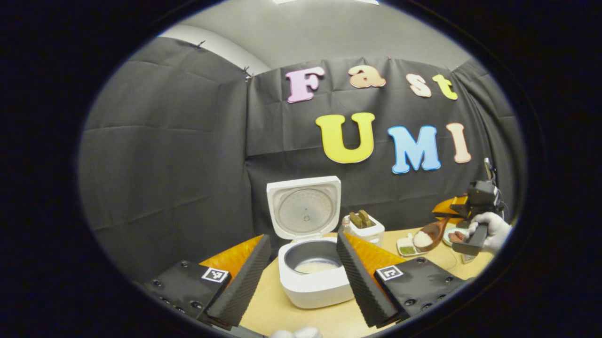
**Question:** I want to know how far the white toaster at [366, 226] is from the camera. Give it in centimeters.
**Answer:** 59

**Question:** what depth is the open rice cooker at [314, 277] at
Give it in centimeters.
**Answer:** 30

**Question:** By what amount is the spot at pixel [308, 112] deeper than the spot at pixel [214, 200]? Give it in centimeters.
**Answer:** 17

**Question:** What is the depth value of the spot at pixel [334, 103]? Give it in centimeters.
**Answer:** 88

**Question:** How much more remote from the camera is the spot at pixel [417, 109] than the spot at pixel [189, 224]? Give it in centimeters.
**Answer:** 13

